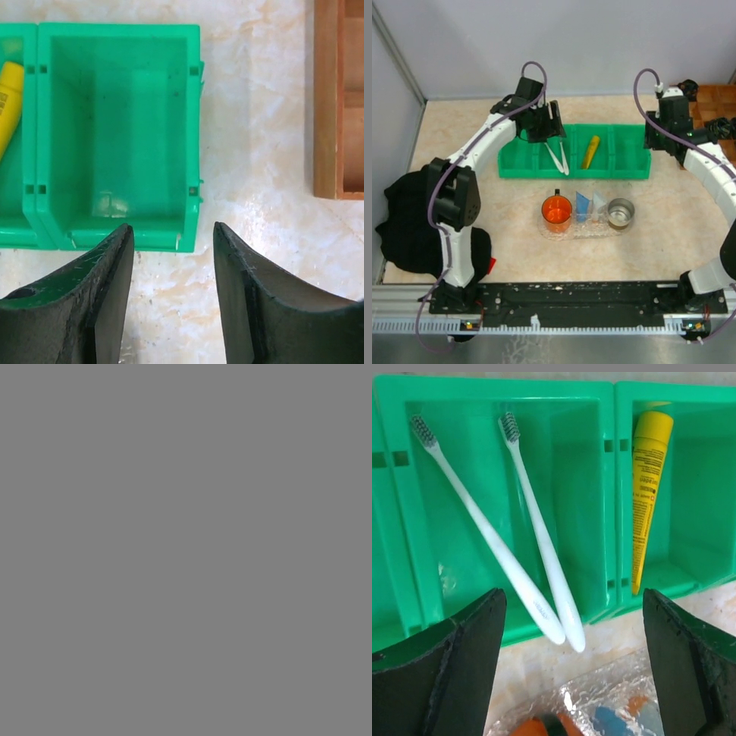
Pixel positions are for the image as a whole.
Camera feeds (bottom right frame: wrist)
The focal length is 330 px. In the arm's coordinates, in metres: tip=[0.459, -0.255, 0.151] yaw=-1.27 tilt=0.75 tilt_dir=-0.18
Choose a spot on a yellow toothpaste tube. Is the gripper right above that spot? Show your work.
Yellow toothpaste tube: at (646, 494)
Where the gripper would land: (510, 546)
Gap right in the picture ≈ 0.105 m
Gap up in the picture ≈ 0.041 m
Picture right, in the arm's axes = (cos(yaw), sin(yaw)) = (cos(-1.27), sin(-1.27)) = (0.296, -0.955)
Picture up, in the arm's axes = (-sin(yaw), cos(yaw)) = (0.955, 0.296)
Move = gap right · picture right + gap up · picture up = 0.105 · (0.296, -0.955) + 0.041 · (0.955, 0.296) = (0.070, -0.088) m
Goal = tip + move = (0.459, -0.255) + (0.070, -0.088) = (0.529, -0.343) m
Length of the move = √(0.070² + (-0.088)²) = 0.112 m
Lined up (within 0.02 m)? 0.112 ≥ 0.02, so no
